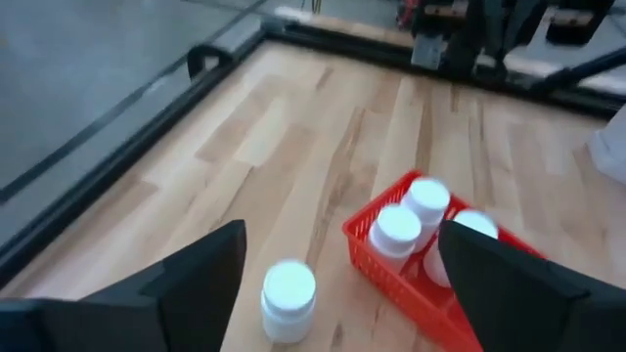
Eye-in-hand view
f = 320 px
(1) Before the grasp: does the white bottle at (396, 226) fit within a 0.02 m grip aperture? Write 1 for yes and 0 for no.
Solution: 0
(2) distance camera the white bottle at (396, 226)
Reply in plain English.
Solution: It's 0.253 m away.
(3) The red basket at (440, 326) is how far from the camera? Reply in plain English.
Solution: It's 0.235 m away.
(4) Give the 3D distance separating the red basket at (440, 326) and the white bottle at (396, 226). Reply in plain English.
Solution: Around 0.080 m, point to point.
